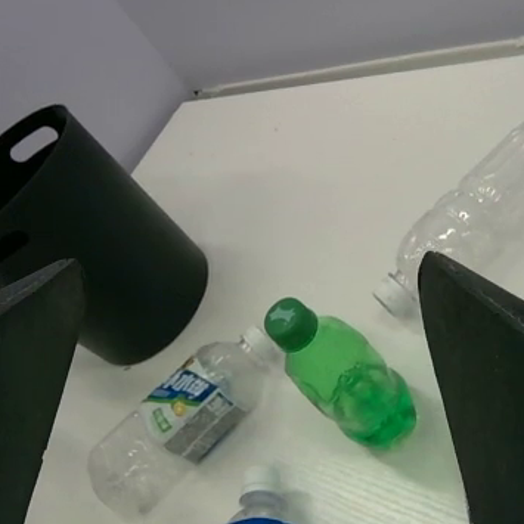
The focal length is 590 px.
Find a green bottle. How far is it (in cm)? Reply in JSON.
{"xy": [332, 363], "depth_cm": 37.4}
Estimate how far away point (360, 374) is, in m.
0.386
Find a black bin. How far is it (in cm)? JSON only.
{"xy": [14, 216], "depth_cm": 51.4}
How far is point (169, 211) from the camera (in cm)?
84.3
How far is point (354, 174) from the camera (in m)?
0.676
